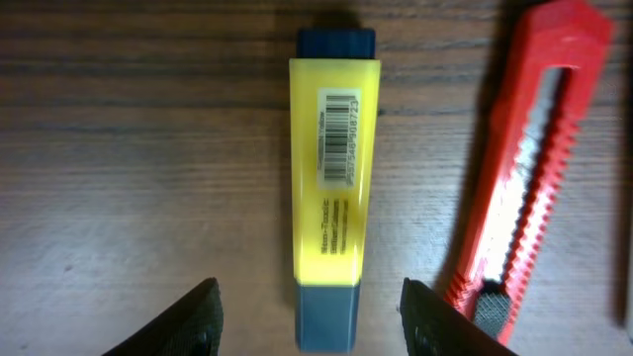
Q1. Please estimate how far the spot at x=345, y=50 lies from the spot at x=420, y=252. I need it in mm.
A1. about 84mm

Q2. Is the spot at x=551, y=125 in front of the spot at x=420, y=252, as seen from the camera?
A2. yes

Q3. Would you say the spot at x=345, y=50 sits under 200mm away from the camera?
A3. yes

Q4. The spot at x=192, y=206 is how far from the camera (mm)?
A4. about 120mm

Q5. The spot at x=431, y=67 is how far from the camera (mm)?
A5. about 100mm

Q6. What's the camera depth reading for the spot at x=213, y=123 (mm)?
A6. about 108mm

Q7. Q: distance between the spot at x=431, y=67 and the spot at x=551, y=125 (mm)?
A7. about 41mm

